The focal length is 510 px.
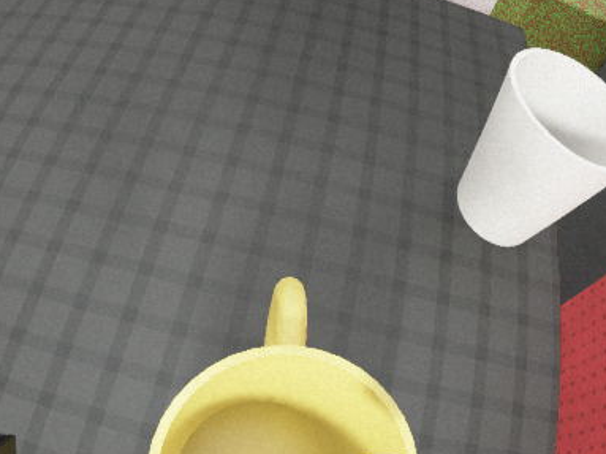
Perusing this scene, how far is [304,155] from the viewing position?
0.296m

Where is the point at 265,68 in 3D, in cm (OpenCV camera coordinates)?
(-2.3, -10.5, 32.8)

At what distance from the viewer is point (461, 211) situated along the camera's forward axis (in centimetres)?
29.6

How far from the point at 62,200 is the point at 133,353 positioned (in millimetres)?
97

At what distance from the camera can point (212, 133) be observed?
294 millimetres

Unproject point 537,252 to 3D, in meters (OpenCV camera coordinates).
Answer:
(0.144, 0.012, 0.293)

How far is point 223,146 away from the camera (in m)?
0.290

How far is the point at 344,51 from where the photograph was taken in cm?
35.0

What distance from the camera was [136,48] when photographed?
32.3cm

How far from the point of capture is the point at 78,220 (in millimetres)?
252

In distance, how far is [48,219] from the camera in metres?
0.249
